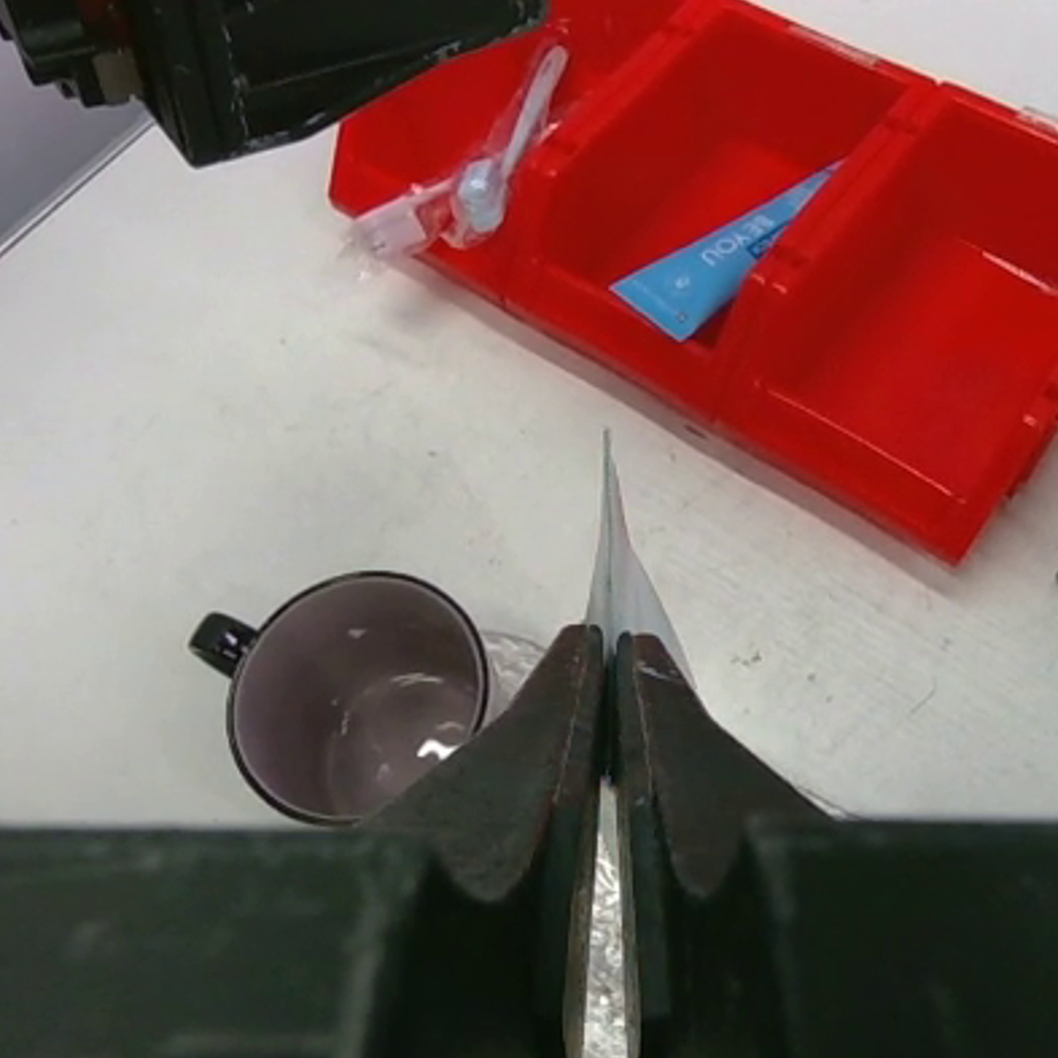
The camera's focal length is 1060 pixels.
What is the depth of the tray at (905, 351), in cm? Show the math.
Physical size: about 18.2 cm
Opposite edges: (646, 388), (836, 44)
Size in the image = sqrt((836 - 646)^2 + (388 - 44)^2) = 393 px
Depth = focal length * physical size / size in the image = 1060 * 18.2 / 393 = 49.1 cm
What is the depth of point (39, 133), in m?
0.626
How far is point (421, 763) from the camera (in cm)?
41.9
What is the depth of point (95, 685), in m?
0.460
